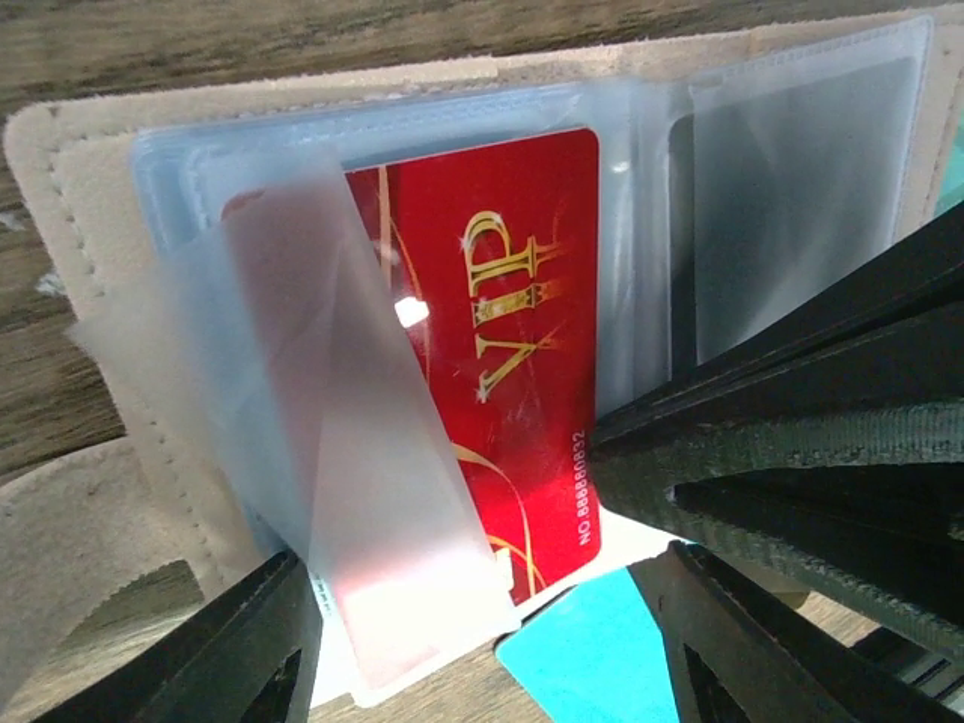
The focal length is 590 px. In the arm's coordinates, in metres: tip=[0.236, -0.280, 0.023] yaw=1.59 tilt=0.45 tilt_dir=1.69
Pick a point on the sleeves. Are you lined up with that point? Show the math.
Sleeves: pixel (362, 497)
Going straight down, the gripper lands at: (463, 540)
Gap right in the picture ≈ -0.018 m
Gap up in the picture ≈ 0.014 m
Picture right, in the arm's axes = (cos(yaw), sin(yaw)) = (cos(1.59), sin(1.59)) = (-0.019, 1.000)
Picture up, in the arm's axes = (-sin(yaw), cos(yaw)) = (-1.000, -0.019)
Move = gap right × picture right + gap up × picture up = -0.018 × (-0.019, 1.000) + 0.014 × (-1.000, -0.019) = (-0.014, -0.018) m
New position = tip + move = (0.236, -0.280) + (-0.014, -0.018) = (0.222, -0.298) m
Distance to move = √((-0.014)² + (-0.018)²) = 0.023 m
Lined up (within 0.02 m)? 0.023 ≥ 0.02, so no
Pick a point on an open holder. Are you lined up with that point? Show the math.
Open holder: pixel (91, 181)
Going straight down, the gripper lands at: (463, 540)
Gap right in the picture ≈ -0.044 m
Gap up in the picture ≈ 0.064 m
Picture right, in the arm's axes = (cos(yaw), sin(yaw)) = (cos(1.59), sin(1.59)) = (-0.019, 1.000)
Picture up, in the arm's axes = (-sin(yaw), cos(yaw)) = (-1.000, -0.019)
Move = gap right × picture right + gap up × picture up = -0.044 × (-0.019, 1.000) + 0.064 × (-1.000, -0.019) = (-0.063, -0.045) m
New position = tip + move = (0.236, -0.280) + (-0.063, -0.045) = (0.173, -0.325) m
Distance to move = √((-0.063)² + (-0.045)²) = 0.077 m
Lined up (within 0.02 m)? 0.077 ≥ 0.02, so no
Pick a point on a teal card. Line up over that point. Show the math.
Teal card: pixel (595, 655)
Going straight down, the gripper lands at: (463, 540)
Gap right in the picture ≈ 0.037 m
Gap up in the picture ≈ -0.054 m
Picture right, in the arm's axes = (cos(yaw), sin(yaw)) = (cos(1.59), sin(1.59)) = (-0.019, 1.000)
Picture up, in the arm's axes = (-sin(yaw), cos(yaw)) = (-1.000, -0.019)
Move = gap right × picture right + gap up × picture up = 0.037 × (-0.019, 1.000) + (-0.054) × (-1.000, -0.019) = (0.053, 0.038) m
New position = tip + move = (0.236, -0.280) + (0.053, 0.038) = (0.289, -0.242) m
Distance to move = √(0.053² + 0.038²) = 0.065 m
Already lined up (within 0.02 m)? 0.065 ≥ 0.02, so no
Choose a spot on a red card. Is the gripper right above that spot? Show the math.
Red card: pixel (512, 302)
Going straight down, the gripper lands at: (463, 540)
Gap right in the picture ≈ 0.010 m
Gap up in the picture ≈ 0.042 m
Picture right, in the arm's axes = (cos(yaw), sin(yaw)) = (cos(1.59), sin(1.59)) = (-0.019, 1.000)
Picture up, in the arm's axes = (-sin(yaw), cos(yaw)) = (-1.000, -0.019)
Move = gap right × picture right + gap up × picture up = 0.010 × (-0.019, 1.000) + 0.042 × (-1.000, -0.019) = (-0.042, 0.009) m
New position = tip + move = (0.236, -0.280) + (-0.042, 0.009) = (0.194, -0.271) m
Distance to move = √((-0.042)² + 0.009²) = 0.043 m
Lined up (within 0.02 m)? 0.043 ≥ 0.02, so no
